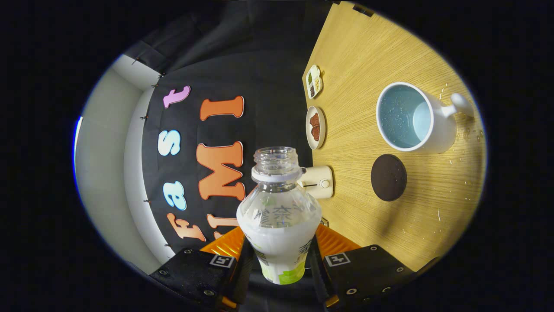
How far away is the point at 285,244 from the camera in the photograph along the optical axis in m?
0.078

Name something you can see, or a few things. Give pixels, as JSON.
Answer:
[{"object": "cup", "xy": [411, 117]}, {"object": "counter", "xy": [381, 56]}, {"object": "clear bottle", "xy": [279, 216]}]

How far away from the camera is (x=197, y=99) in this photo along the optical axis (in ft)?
2.436

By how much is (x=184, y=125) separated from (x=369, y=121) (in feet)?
3.142

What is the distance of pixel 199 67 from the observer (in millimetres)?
751

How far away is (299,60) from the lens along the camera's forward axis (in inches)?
29.89

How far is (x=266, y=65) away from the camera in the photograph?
2.477 feet

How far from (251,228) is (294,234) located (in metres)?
0.027

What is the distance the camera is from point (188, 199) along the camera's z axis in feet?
2.370

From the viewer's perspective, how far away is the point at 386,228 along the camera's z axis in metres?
0.186

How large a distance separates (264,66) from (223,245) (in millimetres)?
1053

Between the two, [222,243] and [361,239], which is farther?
[361,239]

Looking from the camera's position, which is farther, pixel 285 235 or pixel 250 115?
pixel 250 115

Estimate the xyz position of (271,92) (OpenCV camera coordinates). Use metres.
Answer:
(-0.055, -0.470, 0.750)

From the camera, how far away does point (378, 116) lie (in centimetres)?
12.2

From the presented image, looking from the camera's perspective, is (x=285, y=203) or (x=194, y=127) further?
(x=194, y=127)

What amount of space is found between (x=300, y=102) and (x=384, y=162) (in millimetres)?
671

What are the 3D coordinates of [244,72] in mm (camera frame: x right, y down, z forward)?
(-243, -690, 752)
